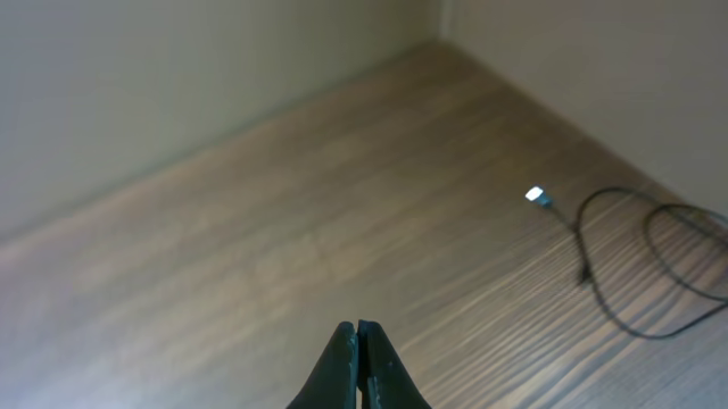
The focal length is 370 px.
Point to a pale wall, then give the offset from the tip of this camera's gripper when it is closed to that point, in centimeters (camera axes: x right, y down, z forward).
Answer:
[172,68], offset (-30.2, -25.3, 49.4)

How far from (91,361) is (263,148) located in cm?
41.9

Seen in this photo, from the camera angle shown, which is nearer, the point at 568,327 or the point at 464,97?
the point at 568,327

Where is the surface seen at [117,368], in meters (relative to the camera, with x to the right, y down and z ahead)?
(-0.325, 0.221, 0.489)

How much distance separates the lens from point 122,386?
475mm

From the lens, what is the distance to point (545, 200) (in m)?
0.553

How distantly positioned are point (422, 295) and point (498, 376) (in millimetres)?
130

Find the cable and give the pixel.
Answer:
(637, 267)

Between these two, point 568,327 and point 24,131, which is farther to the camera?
point 24,131

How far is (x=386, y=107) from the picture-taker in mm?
718

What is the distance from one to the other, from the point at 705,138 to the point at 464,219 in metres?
0.316

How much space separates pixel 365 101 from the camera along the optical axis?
73.4 centimetres

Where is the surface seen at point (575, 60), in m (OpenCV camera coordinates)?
(0.336, -0.224, 0.572)

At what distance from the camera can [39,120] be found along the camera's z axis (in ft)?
1.784

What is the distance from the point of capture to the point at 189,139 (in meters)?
0.690

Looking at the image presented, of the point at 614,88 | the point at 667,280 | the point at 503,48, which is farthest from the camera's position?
the point at 503,48

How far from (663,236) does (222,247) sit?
2.093 ft

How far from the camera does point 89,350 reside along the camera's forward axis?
0.509 m

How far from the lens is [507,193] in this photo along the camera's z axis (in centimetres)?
57.0
